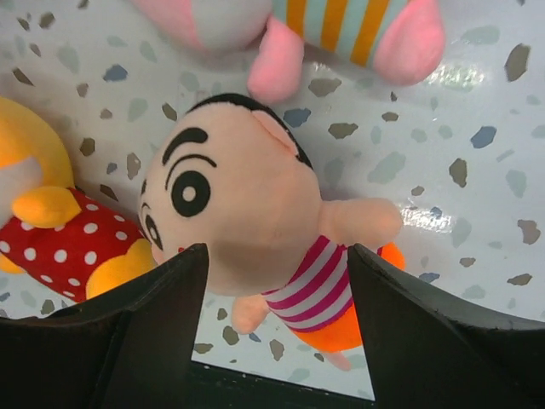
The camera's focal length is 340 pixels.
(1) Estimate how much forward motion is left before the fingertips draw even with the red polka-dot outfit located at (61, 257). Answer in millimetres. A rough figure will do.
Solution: approx. 28 mm
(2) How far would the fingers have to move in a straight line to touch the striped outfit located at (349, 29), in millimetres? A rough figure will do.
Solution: approx. 112 mm
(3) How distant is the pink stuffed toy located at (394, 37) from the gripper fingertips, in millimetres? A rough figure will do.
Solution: approx. 115 mm
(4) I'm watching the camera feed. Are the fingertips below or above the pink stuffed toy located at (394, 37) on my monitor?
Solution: below
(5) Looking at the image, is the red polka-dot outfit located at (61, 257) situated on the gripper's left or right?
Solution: left
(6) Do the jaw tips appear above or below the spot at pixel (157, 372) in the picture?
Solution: above
